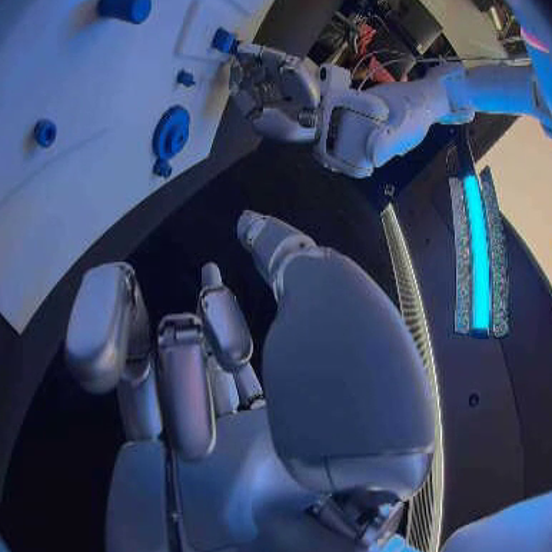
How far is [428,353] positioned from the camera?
1185mm

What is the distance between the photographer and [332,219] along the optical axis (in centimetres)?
164.2

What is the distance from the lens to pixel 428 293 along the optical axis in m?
1.453

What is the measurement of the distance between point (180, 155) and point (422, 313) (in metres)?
1.857

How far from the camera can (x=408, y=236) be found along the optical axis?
6.431 ft

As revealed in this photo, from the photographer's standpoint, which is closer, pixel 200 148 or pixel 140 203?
pixel 140 203

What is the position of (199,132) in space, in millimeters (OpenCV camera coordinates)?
(-128, -200, 284)

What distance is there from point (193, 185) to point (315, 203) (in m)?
1.328

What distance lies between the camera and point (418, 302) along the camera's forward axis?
1.486m

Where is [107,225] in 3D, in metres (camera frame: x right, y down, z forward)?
(-0.206, -0.055, 0.182)

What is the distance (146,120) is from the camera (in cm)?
15.8

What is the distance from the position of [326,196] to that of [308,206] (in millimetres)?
387

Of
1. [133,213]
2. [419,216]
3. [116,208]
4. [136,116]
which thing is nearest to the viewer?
[136,116]

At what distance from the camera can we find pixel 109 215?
0.177 metres

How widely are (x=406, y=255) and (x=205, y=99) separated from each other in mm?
2231

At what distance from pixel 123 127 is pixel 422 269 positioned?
7.152 feet

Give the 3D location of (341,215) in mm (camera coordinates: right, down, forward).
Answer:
(627, -476, 1785)

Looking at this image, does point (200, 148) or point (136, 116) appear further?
point (200, 148)

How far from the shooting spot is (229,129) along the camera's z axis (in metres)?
0.404

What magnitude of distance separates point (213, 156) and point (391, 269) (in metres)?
2.148

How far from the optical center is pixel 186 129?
217mm

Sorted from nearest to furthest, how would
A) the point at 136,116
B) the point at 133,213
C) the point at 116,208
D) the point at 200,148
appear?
the point at 136,116 → the point at 116,208 → the point at 133,213 → the point at 200,148

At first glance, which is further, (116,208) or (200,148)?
(200,148)
